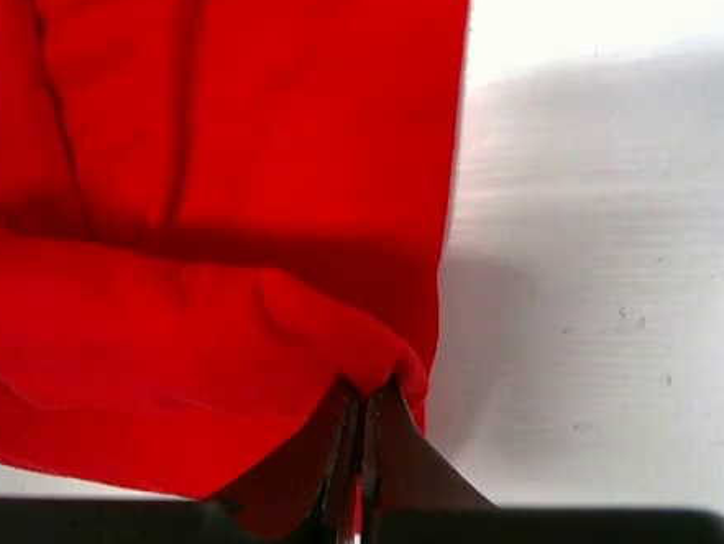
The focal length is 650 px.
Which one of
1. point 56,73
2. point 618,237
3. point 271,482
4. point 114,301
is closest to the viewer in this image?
point 271,482

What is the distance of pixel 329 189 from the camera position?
0.20 m

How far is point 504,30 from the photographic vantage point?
0.18 metres

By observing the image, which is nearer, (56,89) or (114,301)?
(114,301)

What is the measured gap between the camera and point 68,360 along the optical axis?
6.91 inches

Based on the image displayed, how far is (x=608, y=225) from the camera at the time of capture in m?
0.19

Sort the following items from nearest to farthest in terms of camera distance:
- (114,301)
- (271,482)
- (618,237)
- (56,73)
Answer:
1. (271,482)
2. (114,301)
3. (618,237)
4. (56,73)

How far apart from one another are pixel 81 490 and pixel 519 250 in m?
0.22

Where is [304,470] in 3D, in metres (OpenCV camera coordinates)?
(-0.008, 0.027, 0.087)

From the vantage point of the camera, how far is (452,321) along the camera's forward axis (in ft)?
0.71

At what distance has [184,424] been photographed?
0.747ft

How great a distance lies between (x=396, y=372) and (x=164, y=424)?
4.63 inches

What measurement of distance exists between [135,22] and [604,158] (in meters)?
0.15

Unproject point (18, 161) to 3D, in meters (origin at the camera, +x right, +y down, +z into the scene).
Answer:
(-0.115, -0.037, 0.225)

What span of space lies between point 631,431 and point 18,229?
22.2cm

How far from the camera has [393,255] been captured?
205mm

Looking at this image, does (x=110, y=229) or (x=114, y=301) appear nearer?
(x=114, y=301)

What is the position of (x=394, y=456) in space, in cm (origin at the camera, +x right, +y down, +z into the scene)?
(0.5, 2.7, 9.3)

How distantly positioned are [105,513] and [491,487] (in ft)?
0.73

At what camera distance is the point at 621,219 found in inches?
7.52

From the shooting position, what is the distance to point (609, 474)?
0.22 metres

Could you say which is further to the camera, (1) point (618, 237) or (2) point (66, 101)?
(2) point (66, 101)

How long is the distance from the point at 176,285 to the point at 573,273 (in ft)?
0.39
